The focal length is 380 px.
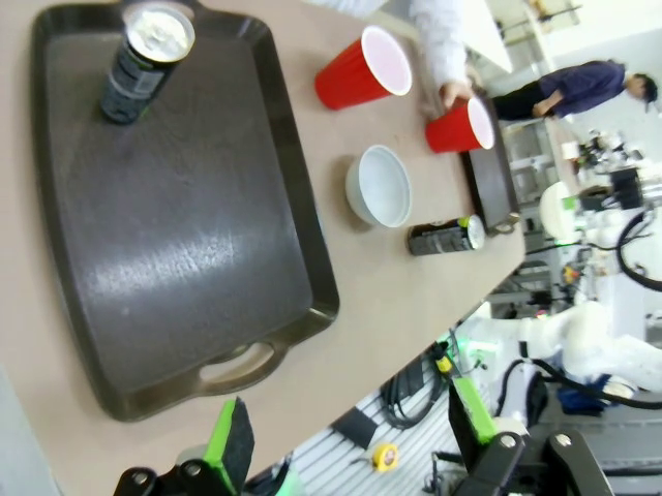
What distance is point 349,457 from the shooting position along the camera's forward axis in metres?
0.65

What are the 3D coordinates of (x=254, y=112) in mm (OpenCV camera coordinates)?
(-87, -164, 407)

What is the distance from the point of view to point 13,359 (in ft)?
0.70

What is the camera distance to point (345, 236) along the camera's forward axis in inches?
19.54

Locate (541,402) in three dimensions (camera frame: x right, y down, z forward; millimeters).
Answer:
(1402, 990, 2088)

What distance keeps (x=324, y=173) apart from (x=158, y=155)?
221mm

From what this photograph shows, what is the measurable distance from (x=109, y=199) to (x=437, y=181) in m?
0.58

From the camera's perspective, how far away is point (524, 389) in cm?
209.5

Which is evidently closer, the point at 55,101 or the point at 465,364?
the point at 55,101

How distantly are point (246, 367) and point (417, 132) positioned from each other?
52.0cm

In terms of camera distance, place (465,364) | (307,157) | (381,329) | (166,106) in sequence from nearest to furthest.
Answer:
1. (166,106)
2. (307,157)
3. (381,329)
4. (465,364)

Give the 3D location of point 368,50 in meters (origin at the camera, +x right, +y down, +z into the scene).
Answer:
(0.048, -0.255, 0.421)

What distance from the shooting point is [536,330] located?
34.37 inches

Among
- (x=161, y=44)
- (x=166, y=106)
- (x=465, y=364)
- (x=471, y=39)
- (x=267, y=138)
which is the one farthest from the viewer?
(x=471, y=39)

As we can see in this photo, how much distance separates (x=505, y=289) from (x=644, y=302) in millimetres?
1228

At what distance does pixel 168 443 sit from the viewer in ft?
0.97

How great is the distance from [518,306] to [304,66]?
294.7 cm

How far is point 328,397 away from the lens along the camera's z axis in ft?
1.45

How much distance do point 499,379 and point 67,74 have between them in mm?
1237

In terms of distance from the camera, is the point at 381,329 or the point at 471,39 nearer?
the point at 381,329

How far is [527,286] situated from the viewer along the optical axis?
270.2 cm

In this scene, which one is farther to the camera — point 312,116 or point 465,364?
point 465,364

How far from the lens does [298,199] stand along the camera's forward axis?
1.401 ft
